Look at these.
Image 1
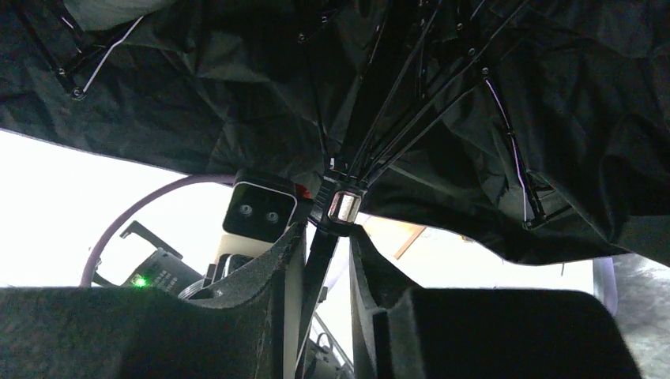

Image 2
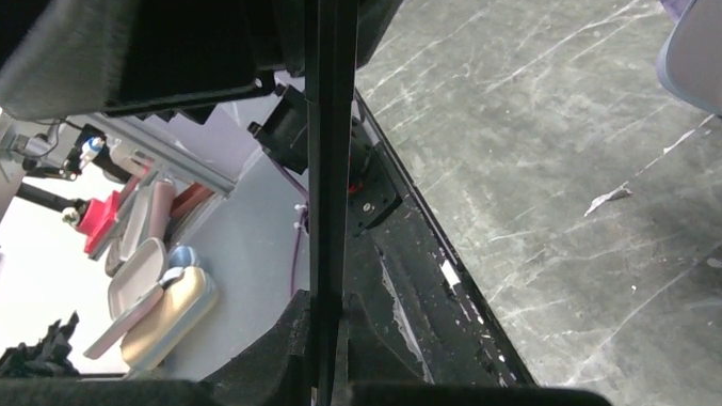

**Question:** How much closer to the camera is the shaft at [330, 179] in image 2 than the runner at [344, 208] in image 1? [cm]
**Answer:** 2.7

